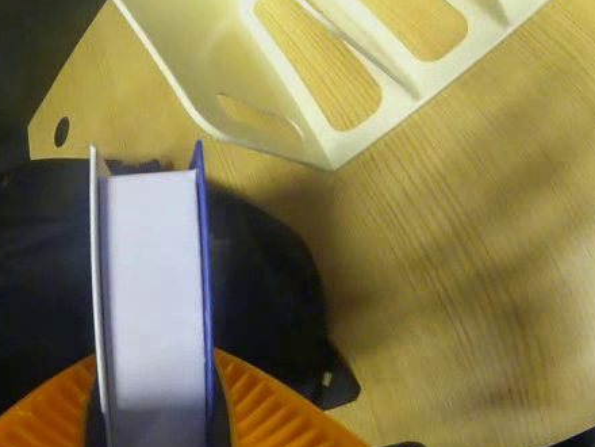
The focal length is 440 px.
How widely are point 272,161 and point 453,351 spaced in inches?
8.42

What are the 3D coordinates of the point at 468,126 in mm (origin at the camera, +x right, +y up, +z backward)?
(111, 62, -253)

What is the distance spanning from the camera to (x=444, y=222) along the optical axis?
10.34 inches

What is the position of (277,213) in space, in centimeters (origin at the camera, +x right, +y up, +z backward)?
(-1.5, 0.9, -34.4)

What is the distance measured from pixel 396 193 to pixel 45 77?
679 millimetres

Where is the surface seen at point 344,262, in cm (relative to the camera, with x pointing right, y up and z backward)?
(3.4, -3.0, -30.5)

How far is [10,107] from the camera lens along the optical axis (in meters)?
0.66

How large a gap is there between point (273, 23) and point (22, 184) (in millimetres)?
268

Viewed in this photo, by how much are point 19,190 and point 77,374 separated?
6.07 inches

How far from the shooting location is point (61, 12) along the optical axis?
52.4 centimetres

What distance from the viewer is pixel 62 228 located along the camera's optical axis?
23.0cm

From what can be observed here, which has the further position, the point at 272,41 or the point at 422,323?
the point at 272,41

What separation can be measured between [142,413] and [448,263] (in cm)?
20.2

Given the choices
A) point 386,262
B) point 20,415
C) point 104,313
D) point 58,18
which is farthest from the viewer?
point 58,18

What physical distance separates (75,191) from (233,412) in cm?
18.9

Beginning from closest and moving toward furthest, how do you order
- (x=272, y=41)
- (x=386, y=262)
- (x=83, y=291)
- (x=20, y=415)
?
(x=20, y=415) → (x=83, y=291) → (x=386, y=262) → (x=272, y=41)

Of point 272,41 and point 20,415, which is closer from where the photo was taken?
point 20,415

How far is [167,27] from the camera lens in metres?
0.26

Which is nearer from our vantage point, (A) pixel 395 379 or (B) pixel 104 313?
(B) pixel 104 313

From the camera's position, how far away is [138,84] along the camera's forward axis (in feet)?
1.60

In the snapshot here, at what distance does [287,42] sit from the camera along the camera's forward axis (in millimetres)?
344

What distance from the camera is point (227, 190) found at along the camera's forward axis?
0.38 m

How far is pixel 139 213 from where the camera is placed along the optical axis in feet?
0.41
